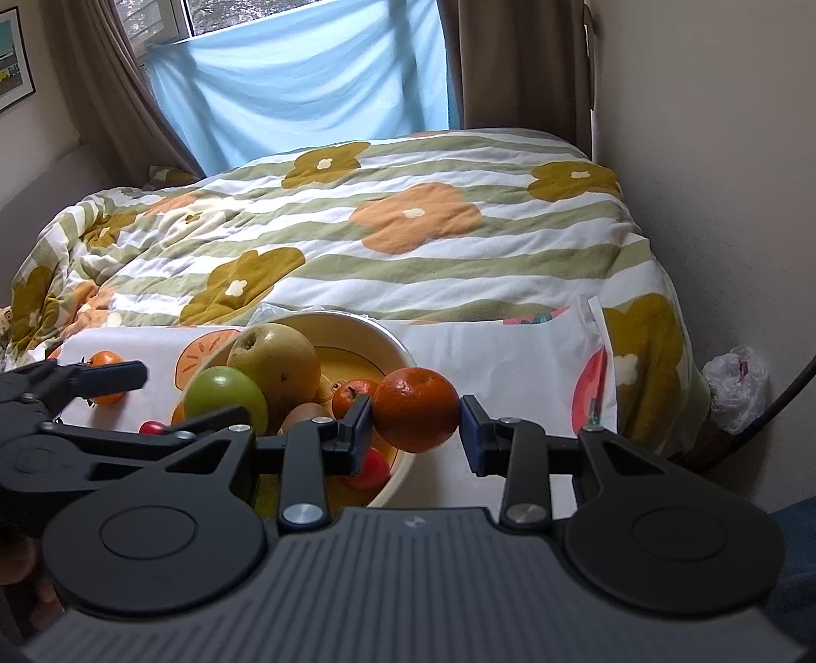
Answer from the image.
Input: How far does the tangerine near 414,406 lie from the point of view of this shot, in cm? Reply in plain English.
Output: Along the camera's viewing axis, the tangerine near 414,406 is 12.7 centimetres out.
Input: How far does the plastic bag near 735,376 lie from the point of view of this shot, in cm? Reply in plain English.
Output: Along the camera's viewing axis, the plastic bag near 735,376 is 48.6 centimetres out.
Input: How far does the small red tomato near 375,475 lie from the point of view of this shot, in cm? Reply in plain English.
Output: Along the camera's viewing axis, the small red tomato near 375,475 is 21.5 centimetres out.
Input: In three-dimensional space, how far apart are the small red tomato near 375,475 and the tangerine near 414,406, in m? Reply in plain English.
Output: Measured in 3D, the distance from the small red tomato near 375,475 to the tangerine near 414,406 is 0.112 metres.
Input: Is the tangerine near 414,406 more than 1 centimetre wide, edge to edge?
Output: Yes.
